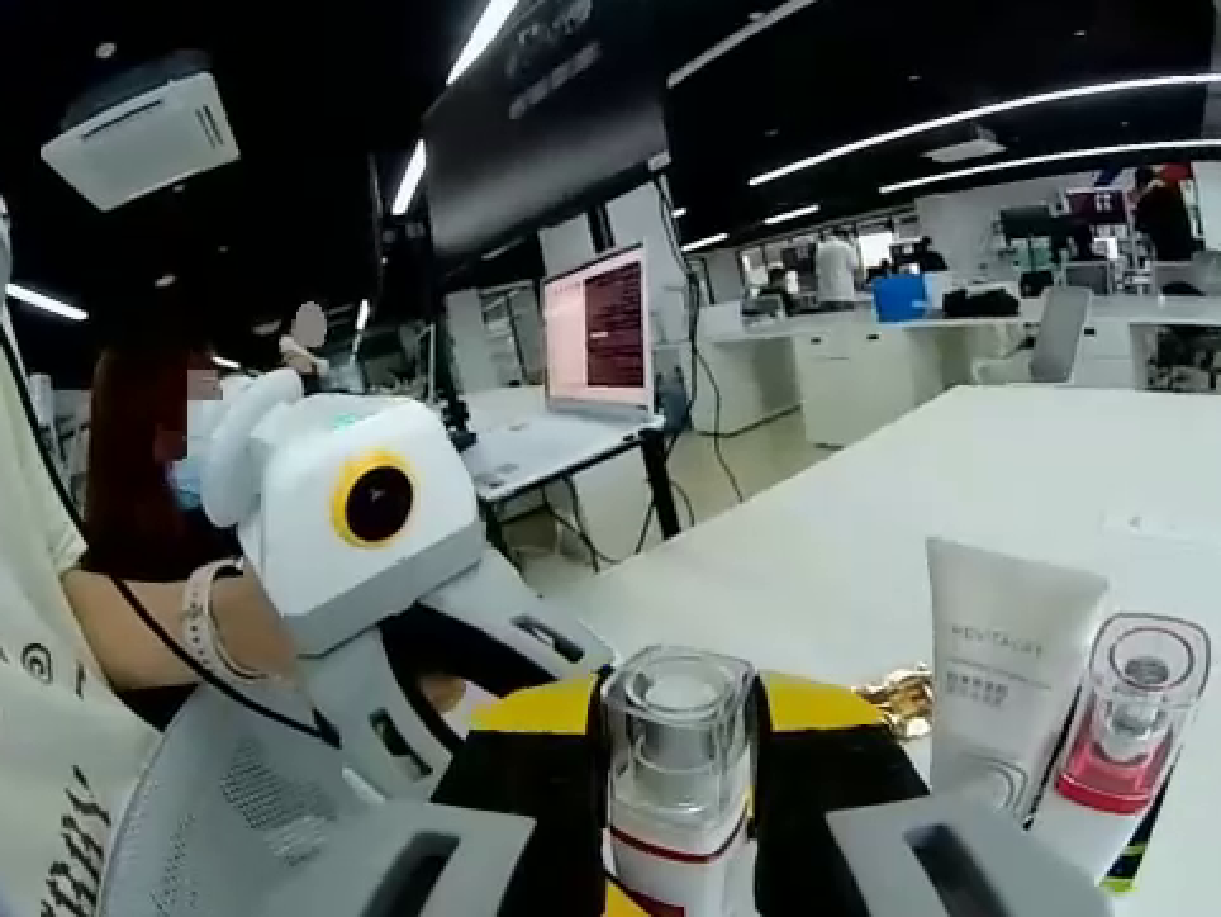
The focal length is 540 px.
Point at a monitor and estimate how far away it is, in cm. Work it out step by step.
Location: (596, 307)
Edges: (594, 261), (600, 405)
Apparent span = sqrt((600 - 594)^2 + (405 - 261)^2) = 144 px
True span: about 22.0 cm
Depth = focal length * true span / apparent span = 540 * 22.0 / 144 = 82.5 cm
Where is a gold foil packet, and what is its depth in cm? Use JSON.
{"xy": [900, 695], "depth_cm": 31.1}
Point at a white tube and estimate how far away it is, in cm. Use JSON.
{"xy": [1012, 619], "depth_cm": 12.7}
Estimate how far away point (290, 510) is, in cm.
10.8
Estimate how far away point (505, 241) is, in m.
0.754
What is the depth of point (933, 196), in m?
4.783
